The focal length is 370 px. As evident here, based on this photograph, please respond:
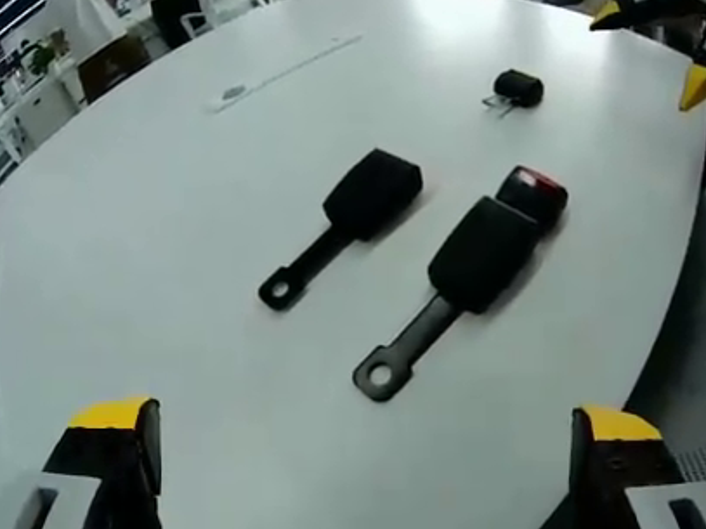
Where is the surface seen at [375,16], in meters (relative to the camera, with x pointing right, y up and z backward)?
(0.044, 0.498, -0.619)

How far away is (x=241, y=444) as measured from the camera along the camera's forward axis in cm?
21.1

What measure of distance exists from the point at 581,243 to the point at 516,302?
0.079m

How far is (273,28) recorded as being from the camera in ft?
2.265

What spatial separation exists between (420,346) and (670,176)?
31.0 centimetres

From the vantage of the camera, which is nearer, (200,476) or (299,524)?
(299,524)

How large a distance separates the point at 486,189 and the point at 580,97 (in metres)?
0.221

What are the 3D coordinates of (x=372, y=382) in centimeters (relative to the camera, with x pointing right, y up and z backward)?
(1.1, -7.3, -21.9)

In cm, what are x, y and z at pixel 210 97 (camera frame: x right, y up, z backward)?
(-23.2, 26.3, -51.6)

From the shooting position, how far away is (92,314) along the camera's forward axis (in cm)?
29.7

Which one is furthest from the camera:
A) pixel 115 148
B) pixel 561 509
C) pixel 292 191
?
pixel 115 148

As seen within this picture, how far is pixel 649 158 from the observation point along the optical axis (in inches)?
10.97

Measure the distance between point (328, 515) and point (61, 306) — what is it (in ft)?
1.144

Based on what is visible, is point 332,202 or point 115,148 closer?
point 332,202

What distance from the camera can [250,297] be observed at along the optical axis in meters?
0.277

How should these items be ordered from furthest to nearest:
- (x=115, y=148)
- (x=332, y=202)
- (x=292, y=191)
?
(x=115, y=148) → (x=292, y=191) → (x=332, y=202)

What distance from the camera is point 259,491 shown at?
0.626 ft

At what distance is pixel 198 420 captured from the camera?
0.224m

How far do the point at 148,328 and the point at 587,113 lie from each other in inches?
19.74

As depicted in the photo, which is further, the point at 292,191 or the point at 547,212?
the point at 292,191

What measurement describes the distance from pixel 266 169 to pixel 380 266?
178 millimetres

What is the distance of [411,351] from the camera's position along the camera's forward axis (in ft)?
0.738

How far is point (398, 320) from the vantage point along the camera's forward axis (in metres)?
0.244
